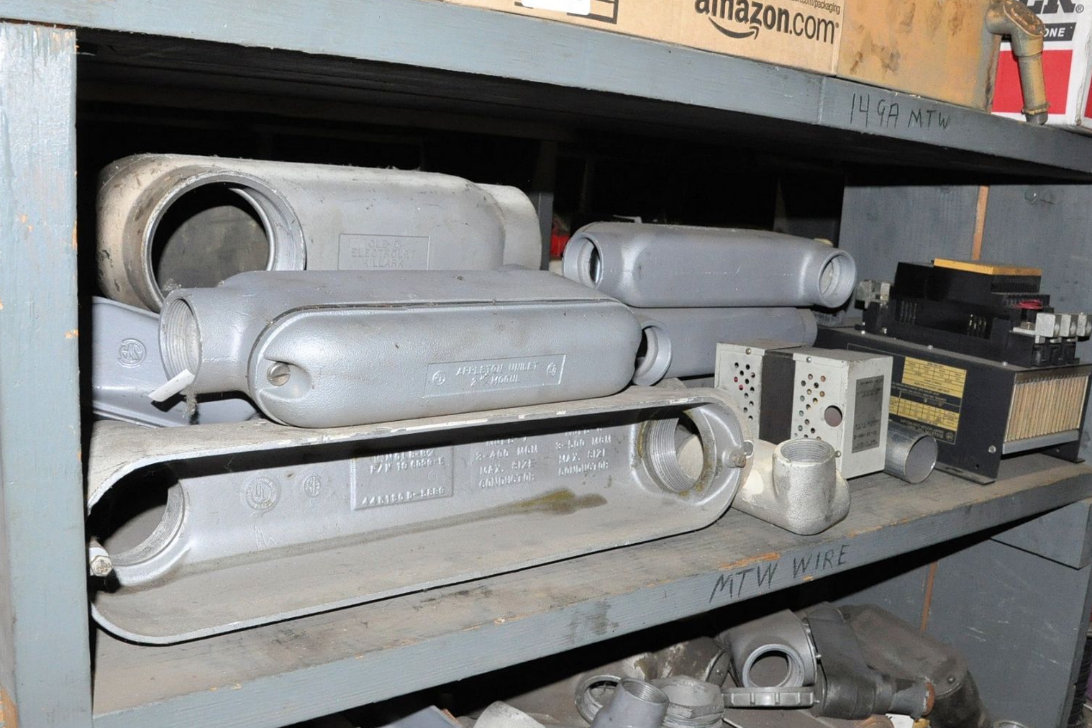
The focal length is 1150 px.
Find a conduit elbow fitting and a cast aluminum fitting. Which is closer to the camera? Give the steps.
Conduit elbow fitting: pixel (395, 344), depth ≈ 65.2 cm
Cast aluminum fitting: pixel (390, 502), depth ≈ 78.1 cm
Depths: 65.2 < 78.1
Answer: conduit elbow fitting
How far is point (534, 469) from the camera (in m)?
0.837
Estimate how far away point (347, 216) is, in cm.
77.1
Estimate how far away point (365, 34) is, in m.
0.581
